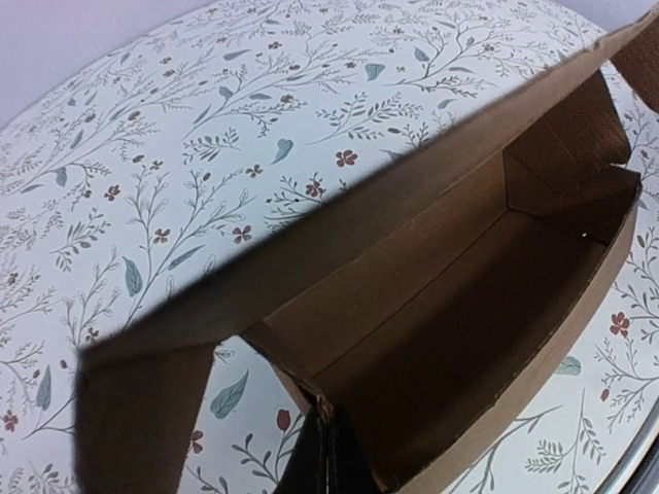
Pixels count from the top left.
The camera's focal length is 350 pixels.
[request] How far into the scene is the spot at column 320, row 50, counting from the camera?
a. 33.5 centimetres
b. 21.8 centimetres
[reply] a.
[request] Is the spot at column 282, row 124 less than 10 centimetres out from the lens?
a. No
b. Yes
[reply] a.
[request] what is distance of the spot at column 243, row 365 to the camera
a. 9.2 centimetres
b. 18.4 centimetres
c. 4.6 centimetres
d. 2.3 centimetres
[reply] b.
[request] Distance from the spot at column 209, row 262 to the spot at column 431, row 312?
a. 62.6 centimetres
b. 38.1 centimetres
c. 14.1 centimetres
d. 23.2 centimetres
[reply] c.
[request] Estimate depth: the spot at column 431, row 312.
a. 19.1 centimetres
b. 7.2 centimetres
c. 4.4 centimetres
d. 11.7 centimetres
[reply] a.
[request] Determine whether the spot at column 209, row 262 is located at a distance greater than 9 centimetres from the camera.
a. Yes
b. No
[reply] a.
